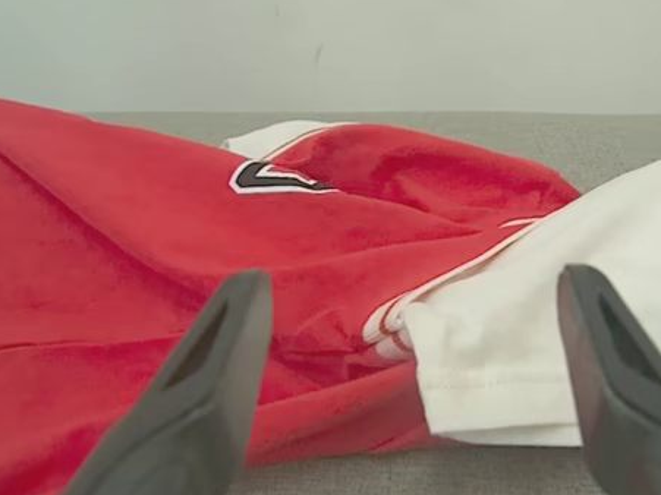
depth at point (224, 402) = 3.5 in.
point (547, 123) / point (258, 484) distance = 12.9 in.
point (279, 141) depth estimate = 12.9 in.
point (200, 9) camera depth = 26.3 in.
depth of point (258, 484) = 9.0 in.
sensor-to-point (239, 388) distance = 3.8 in.
